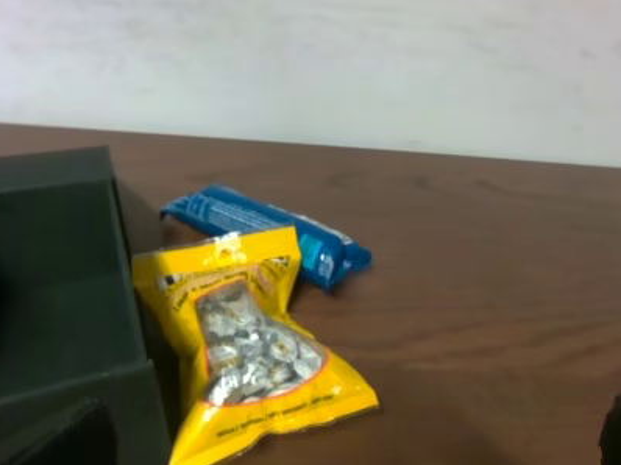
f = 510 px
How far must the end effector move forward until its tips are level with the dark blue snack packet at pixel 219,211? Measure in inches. ~12.2 inches
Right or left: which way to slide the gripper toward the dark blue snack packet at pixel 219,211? left
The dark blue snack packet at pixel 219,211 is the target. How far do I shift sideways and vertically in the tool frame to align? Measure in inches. 4.3 inches to the left, 2.7 inches down
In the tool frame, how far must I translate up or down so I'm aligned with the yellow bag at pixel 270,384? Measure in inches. 4.2 inches down
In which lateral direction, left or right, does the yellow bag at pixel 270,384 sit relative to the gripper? left
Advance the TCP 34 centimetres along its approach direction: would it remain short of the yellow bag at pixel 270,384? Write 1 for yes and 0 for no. 0
